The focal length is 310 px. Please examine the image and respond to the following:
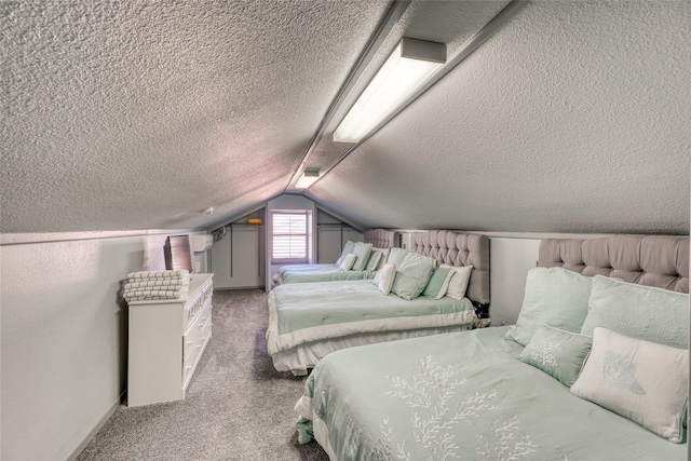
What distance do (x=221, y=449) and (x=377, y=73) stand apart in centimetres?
219

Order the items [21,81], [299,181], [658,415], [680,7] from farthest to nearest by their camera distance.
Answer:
[299,181] > [658,415] > [680,7] > [21,81]

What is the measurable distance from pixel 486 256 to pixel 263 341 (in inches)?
103

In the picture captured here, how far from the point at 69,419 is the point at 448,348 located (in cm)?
219

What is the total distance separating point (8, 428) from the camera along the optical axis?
50.9 inches

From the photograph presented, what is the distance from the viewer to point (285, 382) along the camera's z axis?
8.68 feet

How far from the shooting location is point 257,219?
6590 mm

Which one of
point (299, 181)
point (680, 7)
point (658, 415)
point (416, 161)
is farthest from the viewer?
point (299, 181)

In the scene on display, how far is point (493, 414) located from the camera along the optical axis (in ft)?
4.10

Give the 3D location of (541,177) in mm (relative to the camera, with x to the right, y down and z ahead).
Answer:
(1106, -299, 1739)

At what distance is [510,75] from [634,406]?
1.36m

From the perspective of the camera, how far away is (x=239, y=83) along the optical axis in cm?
101

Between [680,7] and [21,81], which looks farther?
[680,7]

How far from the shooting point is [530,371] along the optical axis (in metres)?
1.58

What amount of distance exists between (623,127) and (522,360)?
4.08ft

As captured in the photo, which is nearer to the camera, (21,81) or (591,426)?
(21,81)

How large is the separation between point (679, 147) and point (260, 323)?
167 inches

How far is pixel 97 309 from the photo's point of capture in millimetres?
2053

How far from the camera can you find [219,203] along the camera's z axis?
11.8ft

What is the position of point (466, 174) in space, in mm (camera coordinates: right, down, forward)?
(820, -379, 2080)

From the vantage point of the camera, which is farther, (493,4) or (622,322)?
(622,322)

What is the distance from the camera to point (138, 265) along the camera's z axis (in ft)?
9.08

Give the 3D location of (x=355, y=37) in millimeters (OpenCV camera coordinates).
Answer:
(32, -594, 947)
